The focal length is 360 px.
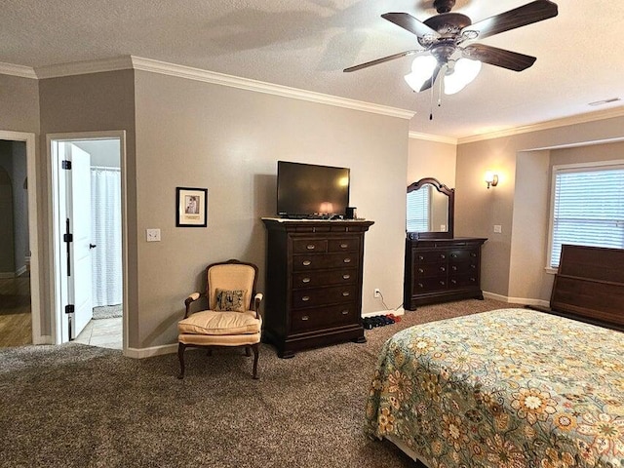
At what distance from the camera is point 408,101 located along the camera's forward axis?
4.23 metres

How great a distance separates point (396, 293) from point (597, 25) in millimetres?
3410

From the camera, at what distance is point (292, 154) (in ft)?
13.1

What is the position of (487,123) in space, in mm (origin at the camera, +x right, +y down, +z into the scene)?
(2513, -1589, 5117)

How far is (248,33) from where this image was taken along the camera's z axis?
264 centimetres

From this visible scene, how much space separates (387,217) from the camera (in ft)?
15.4

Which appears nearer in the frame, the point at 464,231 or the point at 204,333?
the point at 204,333

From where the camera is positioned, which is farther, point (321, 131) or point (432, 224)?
point (432, 224)

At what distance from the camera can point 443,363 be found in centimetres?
179

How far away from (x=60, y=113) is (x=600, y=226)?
6.60 meters

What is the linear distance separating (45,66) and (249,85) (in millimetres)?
1893

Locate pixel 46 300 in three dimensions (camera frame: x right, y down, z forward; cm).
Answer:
(-271, 68, 364)

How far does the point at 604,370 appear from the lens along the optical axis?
1677 millimetres

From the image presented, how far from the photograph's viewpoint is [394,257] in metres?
4.80

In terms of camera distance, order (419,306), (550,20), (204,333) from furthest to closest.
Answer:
(419,306), (204,333), (550,20)

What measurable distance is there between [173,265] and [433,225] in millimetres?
4197

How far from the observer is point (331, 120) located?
420cm

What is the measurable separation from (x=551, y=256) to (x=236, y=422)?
5.17m

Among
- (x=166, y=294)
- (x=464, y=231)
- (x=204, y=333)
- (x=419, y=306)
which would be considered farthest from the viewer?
(x=464, y=231)

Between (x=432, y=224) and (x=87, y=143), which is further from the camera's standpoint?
(x=432, y=224)

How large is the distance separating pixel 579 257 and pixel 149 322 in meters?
5.31

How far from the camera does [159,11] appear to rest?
7.73 feet

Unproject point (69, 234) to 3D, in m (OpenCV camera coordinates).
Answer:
(-2.54, 0.01, 3.74)
